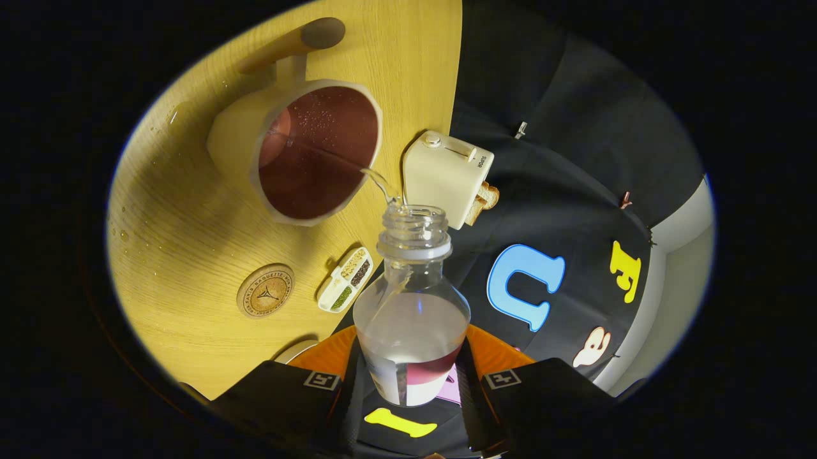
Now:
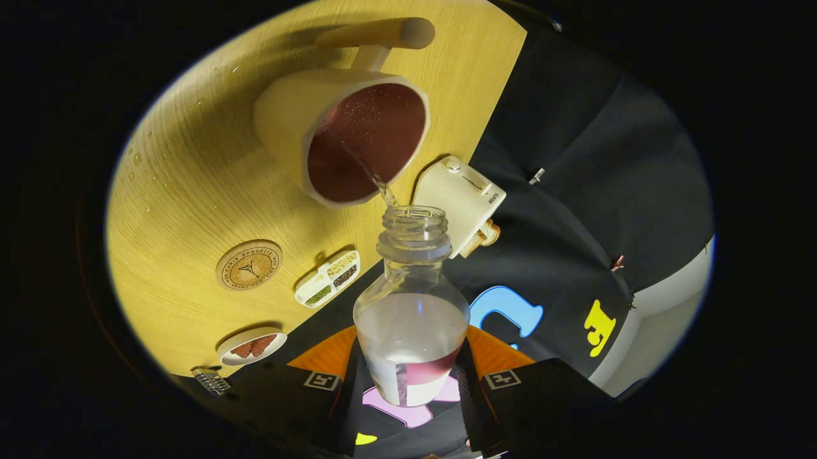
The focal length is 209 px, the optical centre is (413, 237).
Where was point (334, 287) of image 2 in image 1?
[353, 286]
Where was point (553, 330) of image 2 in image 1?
[580, 280]
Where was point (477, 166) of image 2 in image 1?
[458, 134]
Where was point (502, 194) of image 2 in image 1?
[489, 155]
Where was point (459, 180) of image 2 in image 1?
[443, 152]
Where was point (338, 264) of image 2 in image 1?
[349, 264]
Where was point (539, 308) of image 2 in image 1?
[560, 260]
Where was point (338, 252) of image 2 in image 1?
[346, 253]
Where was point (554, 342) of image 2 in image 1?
[585, 292]
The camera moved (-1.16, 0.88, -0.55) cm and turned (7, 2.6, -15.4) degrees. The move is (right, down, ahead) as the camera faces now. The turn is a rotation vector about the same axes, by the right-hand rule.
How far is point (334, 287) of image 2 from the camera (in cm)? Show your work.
Same point in image 1: (353, 286)
Lens distortion: too large to triangulate
Depth ≈ 39.1 cm
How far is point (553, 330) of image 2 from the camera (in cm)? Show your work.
Same point in image 1: (580, 280)
Lens distortion: too large to triangulate
Depth ≈ 64.9 cm
